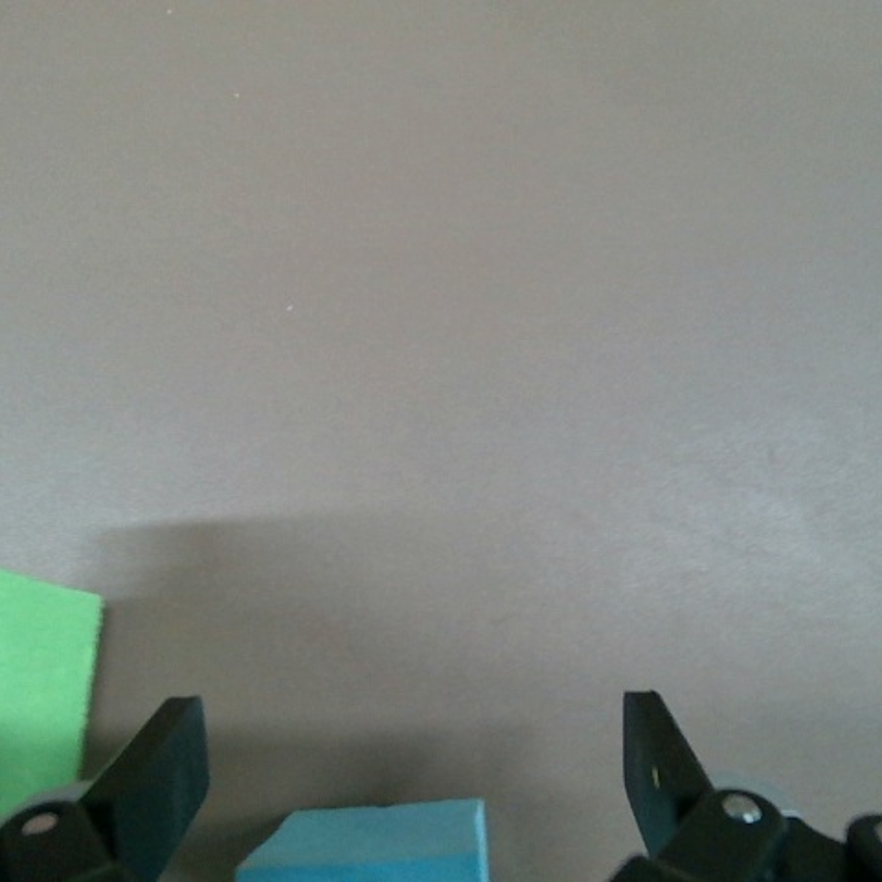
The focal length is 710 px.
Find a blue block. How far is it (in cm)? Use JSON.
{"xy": [368, 840], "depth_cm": 18.9}
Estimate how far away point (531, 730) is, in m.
0.233
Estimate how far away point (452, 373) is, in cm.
26.6
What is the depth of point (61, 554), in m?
0.254
